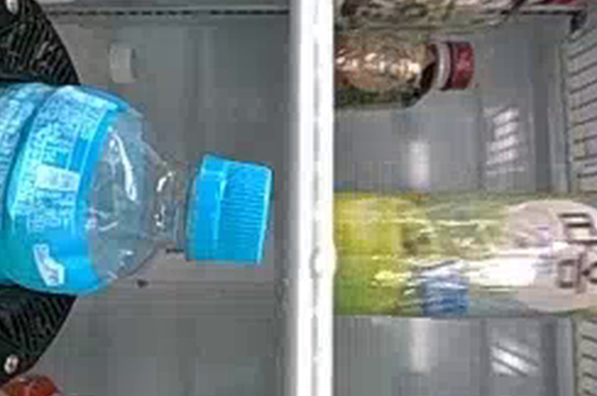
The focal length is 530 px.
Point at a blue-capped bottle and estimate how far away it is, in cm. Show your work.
Location: (1, 182)
Edges: (30, 287), (46, 85)
Apparent size = √((46 - 30)² + (287 - 85)²) = 203 px
Physical size ≈ 5.6 cm
Distance from the camera = focal length · physical size / apparent size = 530 · 5.6 / 203 = 14.6 cm
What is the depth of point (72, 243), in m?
0.143
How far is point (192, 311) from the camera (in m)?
0.543
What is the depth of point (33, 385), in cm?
38.5
